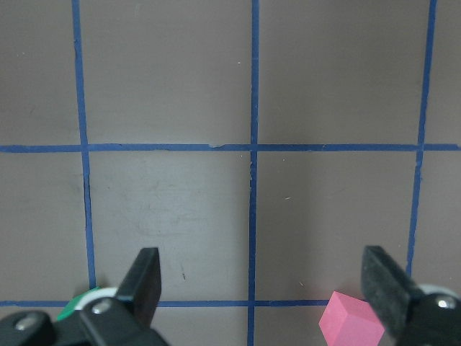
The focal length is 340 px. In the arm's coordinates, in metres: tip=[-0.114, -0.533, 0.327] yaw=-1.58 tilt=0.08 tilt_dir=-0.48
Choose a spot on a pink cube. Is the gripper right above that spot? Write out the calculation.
Pink cube: pixel (349, 322)
Going straight down, the gripper lands at: (240, 169)
Error right in the picture ≈ 0.141 m
Error up in the picture ≈ -0.203 m
Picture right, in the arm's axes = (cos(yaw), sin(yaw)) = (cos(-1.58), sin(-1.58)) = (-0.009, -1.000)
Picture up, in the arm's axes = (-sin(yaw), cos(yaw)) = (1.000, -0.009)
Move = error right × picture right + error up × picture up = 0.141 × (-0.009, -1.000) + (-0.203) × (1.000, -0.009) = (-0.204, -0.139) m
Goal = tip + move = (-0.114, -0.533) + (-0.204, -0.139) = (-0.318, -0.672) m
Length of the move = √((-0.204)² + (-0.139)²) = 0.247 m
Lined up (within 0.02 m)? 0.247 ≥ 0.02, so no
